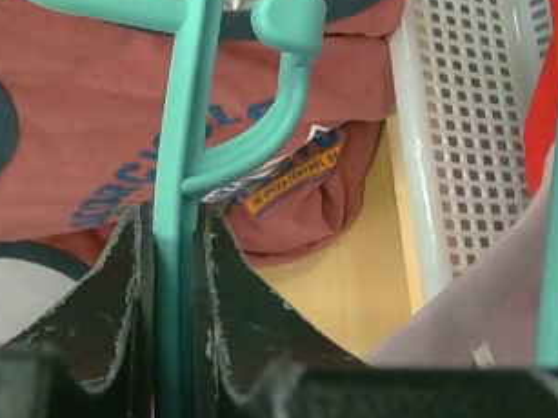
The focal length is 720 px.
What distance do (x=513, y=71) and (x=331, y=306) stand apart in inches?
9.13

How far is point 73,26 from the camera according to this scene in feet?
0.985

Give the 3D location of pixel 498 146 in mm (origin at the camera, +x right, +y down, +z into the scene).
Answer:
(140, -42, 478)

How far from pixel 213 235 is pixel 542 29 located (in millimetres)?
436

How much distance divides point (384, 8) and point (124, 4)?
32.2 cm

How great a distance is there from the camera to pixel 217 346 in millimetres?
81

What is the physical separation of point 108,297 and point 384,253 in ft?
1.594

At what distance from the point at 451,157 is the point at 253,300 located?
38.0 centimetres

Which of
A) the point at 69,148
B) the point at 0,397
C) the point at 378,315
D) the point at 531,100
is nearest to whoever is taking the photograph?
the point at 0,397

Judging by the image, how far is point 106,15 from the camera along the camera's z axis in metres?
0.119

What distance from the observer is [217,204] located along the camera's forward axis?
573 millimetres

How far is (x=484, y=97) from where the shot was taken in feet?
1.565

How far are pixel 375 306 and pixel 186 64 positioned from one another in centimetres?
47.1

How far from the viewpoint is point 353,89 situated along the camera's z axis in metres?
0.437

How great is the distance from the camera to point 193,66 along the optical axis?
12.0 cm

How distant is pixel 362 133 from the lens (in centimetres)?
54.2

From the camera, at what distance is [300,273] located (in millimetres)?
624

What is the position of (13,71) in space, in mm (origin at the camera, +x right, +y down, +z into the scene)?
(-123, -63, 315)

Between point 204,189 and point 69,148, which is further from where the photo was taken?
point 69,148

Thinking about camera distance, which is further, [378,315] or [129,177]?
[378,315]

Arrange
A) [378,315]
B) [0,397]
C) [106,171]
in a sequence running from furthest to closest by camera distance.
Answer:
[378,315] > [106,171] > [0,397]

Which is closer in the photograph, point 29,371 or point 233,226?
point 29,371

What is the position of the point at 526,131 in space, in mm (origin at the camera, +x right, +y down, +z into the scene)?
(150, -49, 457)
